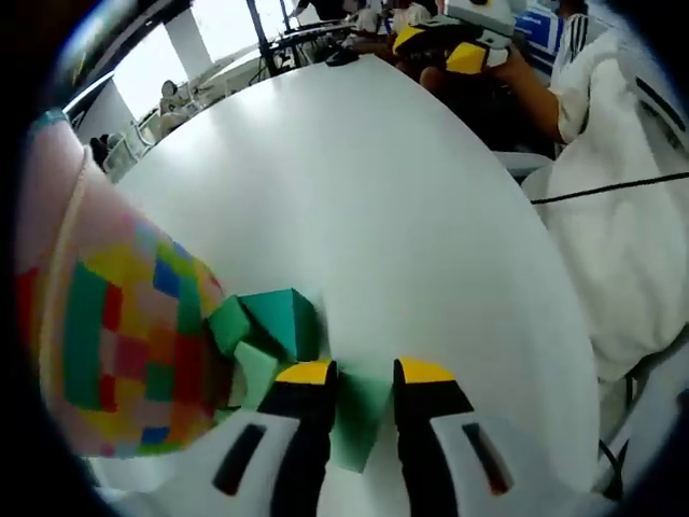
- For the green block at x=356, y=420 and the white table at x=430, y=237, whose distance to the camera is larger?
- Probably the white table.
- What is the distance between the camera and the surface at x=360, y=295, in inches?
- The depth is 5.8 inches.
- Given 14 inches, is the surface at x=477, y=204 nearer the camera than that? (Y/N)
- Y
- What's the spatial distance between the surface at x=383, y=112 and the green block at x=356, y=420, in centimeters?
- It's about 32.1 centimeters.
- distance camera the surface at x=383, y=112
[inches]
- It's 9.7 inches away.
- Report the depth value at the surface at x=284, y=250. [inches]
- Approximately 6.7 inches.
